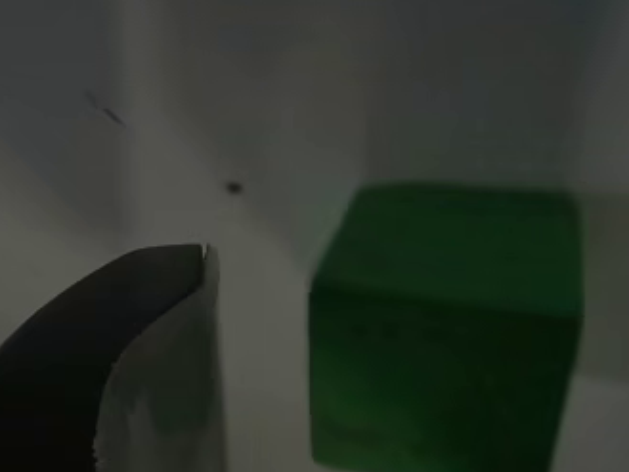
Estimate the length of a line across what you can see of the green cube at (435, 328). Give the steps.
Actual size ≈ 3.7 cm
Endpoints: (311, 304), (575, 357)
Size in pixels = √((575 − 311)² + (357 − 304)²) = 269 px
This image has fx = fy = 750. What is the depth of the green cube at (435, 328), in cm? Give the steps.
Distance = focal length × actual size / size in pixels = 750 × 3.7 / 269 = 10.3 cm
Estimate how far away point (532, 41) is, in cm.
12.2
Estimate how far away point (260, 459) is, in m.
0.201
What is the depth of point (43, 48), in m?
0.156
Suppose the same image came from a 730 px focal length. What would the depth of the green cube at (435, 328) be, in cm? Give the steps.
Distance = focal length × actual size / size in pixels = 730 × 3.7 / 269 = 10.0 cm
